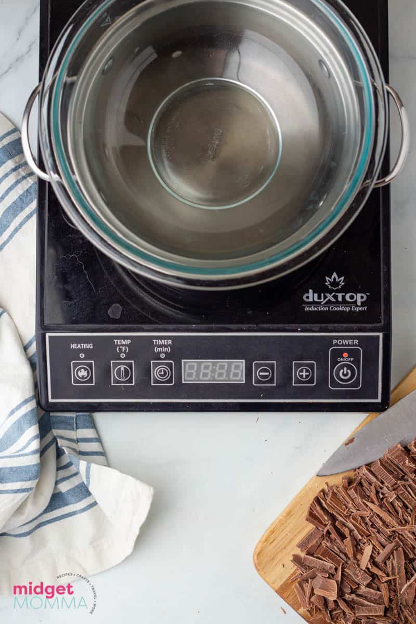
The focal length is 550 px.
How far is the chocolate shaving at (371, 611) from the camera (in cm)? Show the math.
Endpoints: (354, 611), (384, 610)
Physical size ≈ 3.3 cm
Apparent size = √((384 − 354)² + (611 − 610)²) = 30 px
Depth = focal length × physical size ÷ apparent size = 550 × 3.3 ÷ 30 = 60.5 cm
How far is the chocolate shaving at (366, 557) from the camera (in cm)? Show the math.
Endpoints: (370, 544), (361, 569)
Physical size ≈ 3.0 cm
Apparent size = √((370 − 361)² + (569 − 544)²) = 27 px
Depth = focal length × physical size ÷ apparent size = 550 × 3.0 ÷ 27 = 61.1 cm
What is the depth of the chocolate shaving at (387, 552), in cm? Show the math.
Endpoints: (395, 543), (377, 563)
Physical size ≈ 3.0 cm
Apparent size = √((395 − 377)² + (563 − 543)²) = 27 px
Depth = focal length × physical size ÷ apparent size = 550 × 3.0 ÷ 27 = 61.1 cm
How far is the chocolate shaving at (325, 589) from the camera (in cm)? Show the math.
Endpoints: (317, 575), (336, 599)
Physical size ≈ 3.4 cm
Apparent size = √((336 − 317)² + (599 − 575)²) = 31 px
Depth = focal length × physical size ÷ apparent size = 550 × 3.4 ÷ 31 = 60.3 cm
